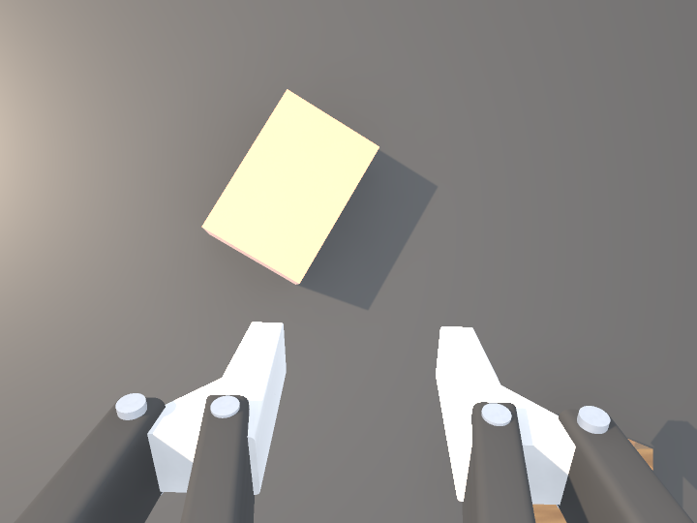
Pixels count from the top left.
Question: in the picture how much farther away the point at [552, 81] is than the point at [15, 18]
Answer: With the point at [15, 18] set to zero depth, the point at [552, 81] sits at 1.2in.

Question: in the picture how much farther away the point at [680, 23] is than the block seen at [290, 188]
Answer: With the block seen at [290, 188] set to zero depth, the point at [680, 23] sits at 2.2in.

Question: in the picture how much farther away the point at [412, 239] is than the point at [279, 123]
Answer: With the point at [279, 123] set to zero depth, the point at [412, 239] sits at 1.2in.

Question: Say the depth of the point at [363, 130].
Answer: From where the picture was taken, the point at [363, 130] is about 8.5in away.

